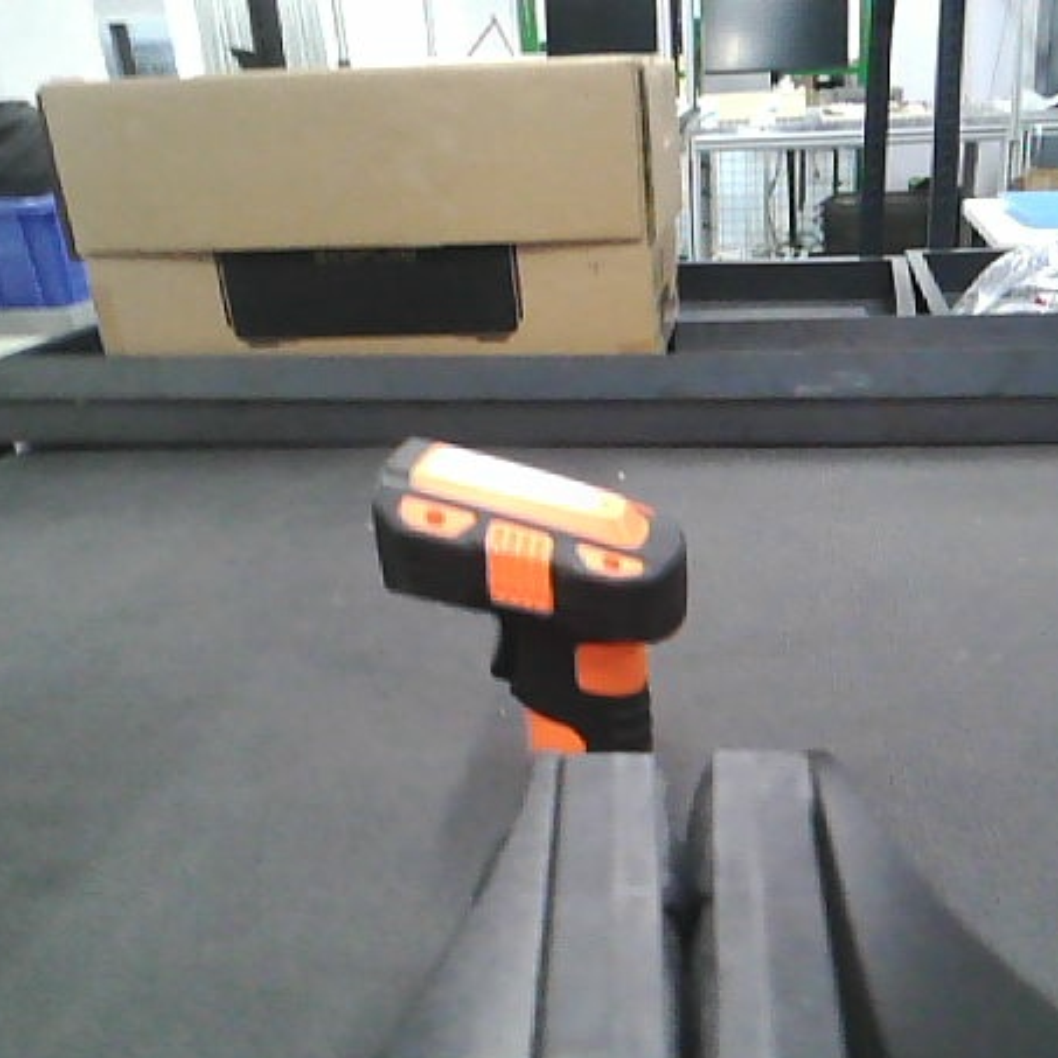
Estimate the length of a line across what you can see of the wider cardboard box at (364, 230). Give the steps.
Actual size ≈ 21.9 cm
Edge pixels: (357, 70), (370, 350)
Apparent size = √((370 − 357)² + (350 − 70)²) = 280 px
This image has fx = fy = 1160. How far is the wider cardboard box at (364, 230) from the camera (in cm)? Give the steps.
Distance = focal length × actual size ÷ apparent size = 1160 × 21.9 ÷ 280 = 90.7 cm
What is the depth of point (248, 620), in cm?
69.1
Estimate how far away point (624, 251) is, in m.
0.939
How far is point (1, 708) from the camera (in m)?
0.607
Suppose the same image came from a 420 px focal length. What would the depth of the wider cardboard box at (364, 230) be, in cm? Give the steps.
Distance = focal length × actual size ÷ apparent size = 420 × 21.9 ÷ 280 = 32.9 cm
